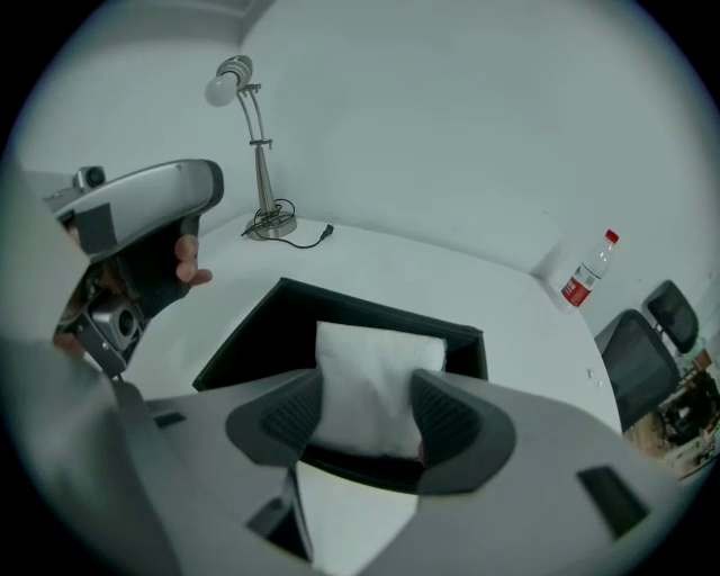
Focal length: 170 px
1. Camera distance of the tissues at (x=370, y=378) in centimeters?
10.6
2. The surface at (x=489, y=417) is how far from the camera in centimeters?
4.2
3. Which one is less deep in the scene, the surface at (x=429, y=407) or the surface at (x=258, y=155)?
surface at (x=429, y=407)
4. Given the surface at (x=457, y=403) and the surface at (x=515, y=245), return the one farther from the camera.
surface at (x=515, y=245)
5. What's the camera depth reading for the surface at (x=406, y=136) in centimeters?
31.7
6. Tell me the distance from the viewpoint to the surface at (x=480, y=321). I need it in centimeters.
25.7
